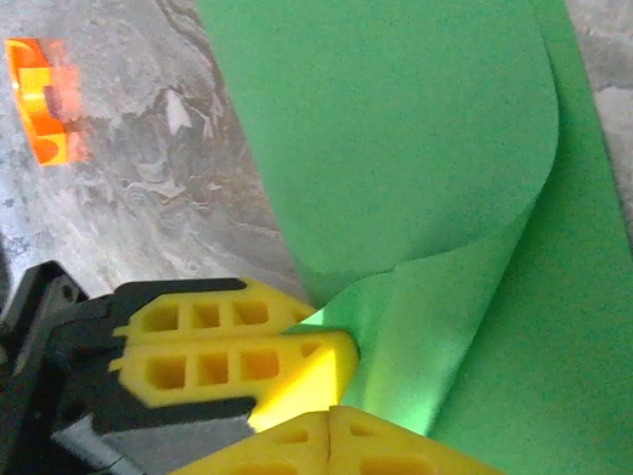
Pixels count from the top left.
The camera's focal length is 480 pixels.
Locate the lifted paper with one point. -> (x=419, y=143)
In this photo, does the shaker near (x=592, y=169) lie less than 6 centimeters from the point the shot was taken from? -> I don't see the shaker anywhere in the frame.
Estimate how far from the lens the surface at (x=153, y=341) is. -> about 12.8 centimeters
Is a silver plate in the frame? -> no
